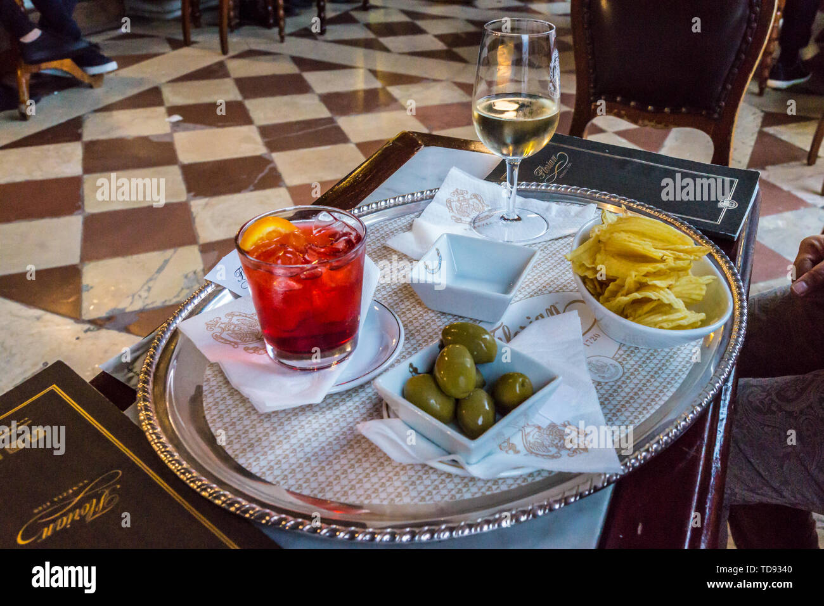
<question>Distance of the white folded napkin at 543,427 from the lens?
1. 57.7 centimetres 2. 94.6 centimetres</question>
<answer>1. 57.7 centimetres</answer>
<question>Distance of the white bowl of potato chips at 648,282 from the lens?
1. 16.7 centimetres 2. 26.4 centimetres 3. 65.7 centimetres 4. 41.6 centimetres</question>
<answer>3. 65.7 centimetres</answer>
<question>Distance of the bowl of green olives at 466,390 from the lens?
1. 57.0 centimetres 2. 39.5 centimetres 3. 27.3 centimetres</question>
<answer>1. 57.0 centimetres</answer>
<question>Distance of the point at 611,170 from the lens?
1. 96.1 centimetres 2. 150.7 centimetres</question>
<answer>1. 96.1 centimetres</answer>
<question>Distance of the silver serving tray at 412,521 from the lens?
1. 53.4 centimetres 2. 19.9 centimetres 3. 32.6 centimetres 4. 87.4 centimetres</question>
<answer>1. 53.4 centimetres</answer>
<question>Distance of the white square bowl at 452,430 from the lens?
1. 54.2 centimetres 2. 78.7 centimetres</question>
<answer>1. 54.2 centimetres</answer>
